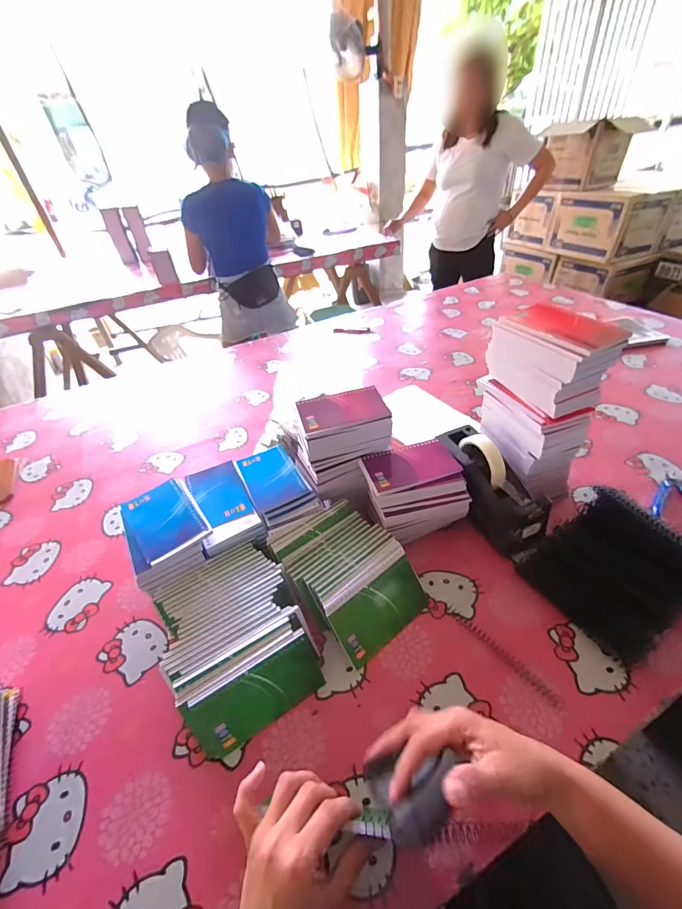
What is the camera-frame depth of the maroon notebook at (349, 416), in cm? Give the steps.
Edge pixels: (300, 421), (383, 400)
True size across the view ≈ 13.0 cm
Apparent size = sqrt((383 - 300)^2 + (421 - 400)^2) = 86 px
Focal length ≈ 370 px
Distance from the camera = focal length * true size / apparent size = 370 * 13.0 / 86 = 55.9 cm
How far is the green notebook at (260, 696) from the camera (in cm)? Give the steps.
Edge pixels: (191, 734), (318, 657)
True size across the view ≈ 16.3 cm
Apparent size = sqrt((318 - 191)^2 + (734 - 657)^2) = 149 px
Distance from the camera = focal length * true size / apparent size = 370 * 16.3 / 149 = 40.5 cm
